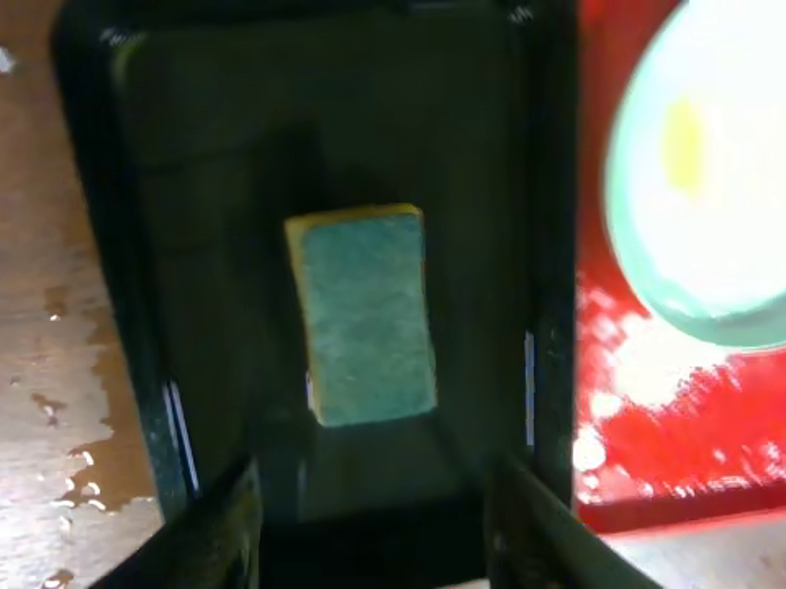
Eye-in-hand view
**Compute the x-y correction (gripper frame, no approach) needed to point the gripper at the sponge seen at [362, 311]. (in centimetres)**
You'd move 0.6 centimetres to the left and 3.4 centimetres down.

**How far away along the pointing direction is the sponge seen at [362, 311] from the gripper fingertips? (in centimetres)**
13.0 centimetres in the pointing direction.

